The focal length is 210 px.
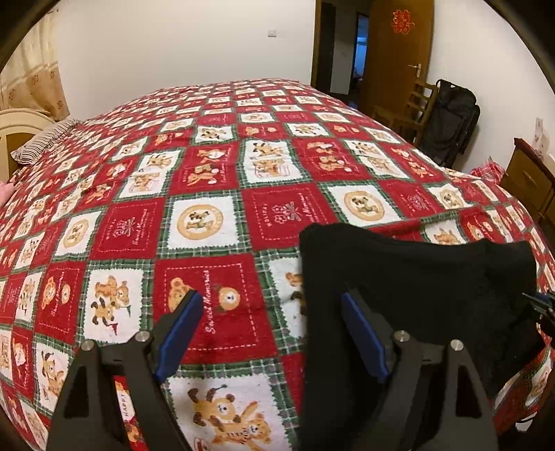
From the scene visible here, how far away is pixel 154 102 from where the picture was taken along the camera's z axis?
2.562 ft

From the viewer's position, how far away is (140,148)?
354 mm

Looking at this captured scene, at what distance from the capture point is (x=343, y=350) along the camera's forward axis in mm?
97

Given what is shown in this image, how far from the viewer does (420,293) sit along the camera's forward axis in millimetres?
117

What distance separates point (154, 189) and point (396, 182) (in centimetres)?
35.9

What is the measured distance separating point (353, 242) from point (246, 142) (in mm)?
292

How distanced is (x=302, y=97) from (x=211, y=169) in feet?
1.76

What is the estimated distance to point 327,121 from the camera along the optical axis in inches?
17.72

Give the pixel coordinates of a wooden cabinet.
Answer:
[531,179]

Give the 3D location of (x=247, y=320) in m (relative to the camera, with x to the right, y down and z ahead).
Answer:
(-0.018, 0.064, 0.153)

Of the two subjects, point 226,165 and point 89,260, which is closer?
point 89,260

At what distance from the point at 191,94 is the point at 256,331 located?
1046 mm

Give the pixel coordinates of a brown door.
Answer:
(399, 51)

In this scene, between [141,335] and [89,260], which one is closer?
[141,335]

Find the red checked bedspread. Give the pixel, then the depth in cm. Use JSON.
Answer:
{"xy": [215, 167], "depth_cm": 29.7}

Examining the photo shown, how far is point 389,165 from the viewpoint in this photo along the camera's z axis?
31.7cm

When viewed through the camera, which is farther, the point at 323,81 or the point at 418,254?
the point at 323,81

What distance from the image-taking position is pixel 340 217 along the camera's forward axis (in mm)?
228

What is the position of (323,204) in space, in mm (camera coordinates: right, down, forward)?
(61, -38, 241)

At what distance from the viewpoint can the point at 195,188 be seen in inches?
10.36
